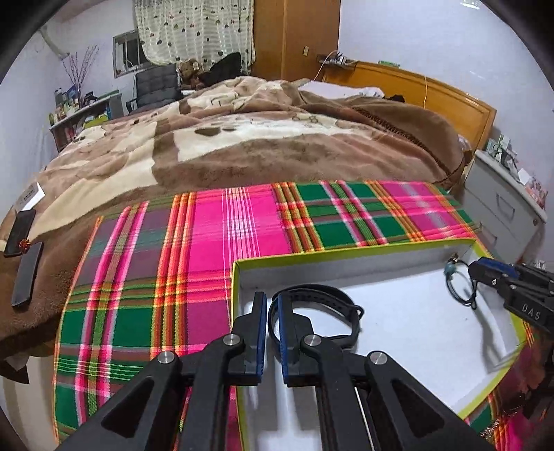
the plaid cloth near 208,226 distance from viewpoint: 0.216 meters.
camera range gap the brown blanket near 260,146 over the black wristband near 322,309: 0.341 meters.
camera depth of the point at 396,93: 0.971 meters.
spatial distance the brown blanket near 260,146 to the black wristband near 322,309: 0.455 meters.
